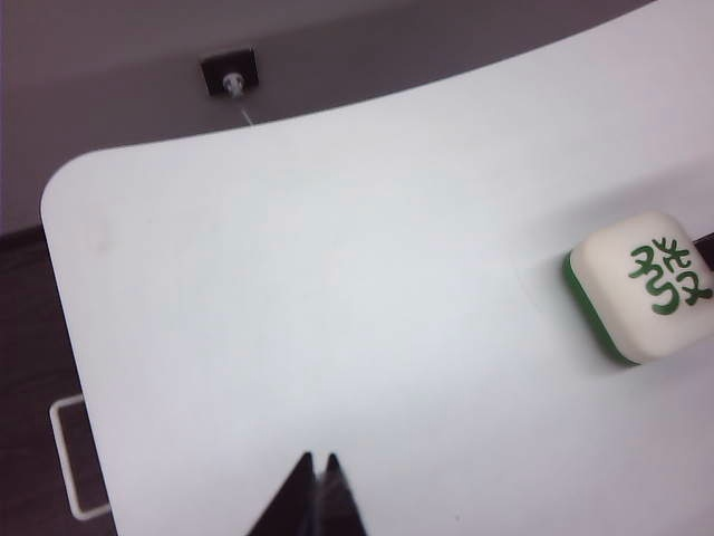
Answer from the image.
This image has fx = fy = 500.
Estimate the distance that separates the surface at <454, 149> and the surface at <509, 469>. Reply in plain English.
Just about 27.2 centimetres.
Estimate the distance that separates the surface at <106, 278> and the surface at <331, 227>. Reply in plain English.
Just about 18.0 centimetres.
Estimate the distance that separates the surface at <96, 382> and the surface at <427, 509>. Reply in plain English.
Just about 25.1 centimetres.
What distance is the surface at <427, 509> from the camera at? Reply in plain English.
About 35.3 centimetres.
